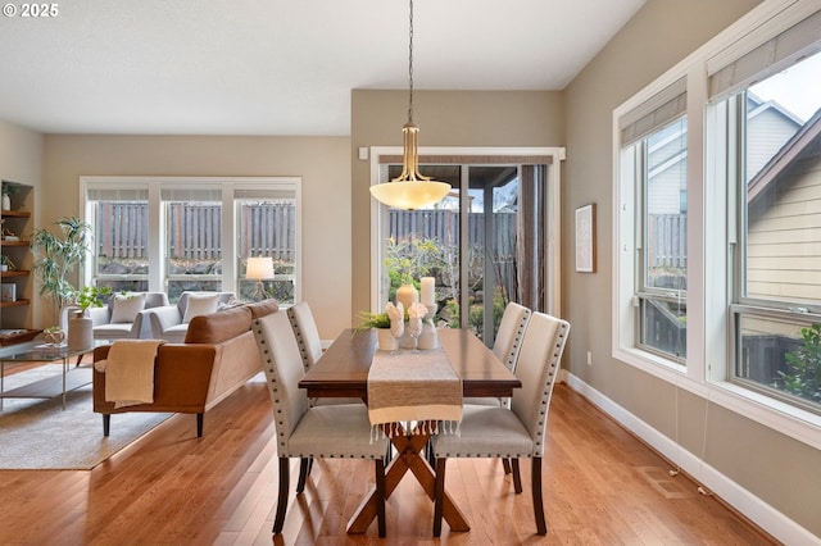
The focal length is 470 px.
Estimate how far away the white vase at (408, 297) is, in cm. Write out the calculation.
Endpoints: (396, 302), (415, 287)
Real size ~ 12.8 cm
Apparent size = sqrt((415 - 396)**2 + (302 - 287)**2) = 24 px
Distance = focal length * real size / apparent size = 470 * 12.8 / 24 = 250.7 cm
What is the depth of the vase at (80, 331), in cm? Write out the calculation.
Endpoints: (81, 312), (81, 350)
Real size ~ 33.0 cm
Apparent size = 350 - 312 = 38 px
Distance = focal length * real size / apparent size = 470 * 33.0 / 38 = 408.2 cm
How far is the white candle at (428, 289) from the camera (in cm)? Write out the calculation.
Endpoints: (427, 276), (428, 306)
Real size ~ 17.0 cm
Apparent size = sqrt((428 - 427)**2 + (306 - 276)**2) = 30 px
Distance = focal length * real size / apparent size = 470 * 17.0 / 30 = 266.3 cm
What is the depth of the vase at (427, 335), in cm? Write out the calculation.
Endpoints: (427, 323), (427, 350)
Real size ~ 13.6 cm
Apparent size = 350 - 323 = 27 px
Distance = focal length * real size / apparent size = 470 * 13.6 / 27 = 236.7 cm
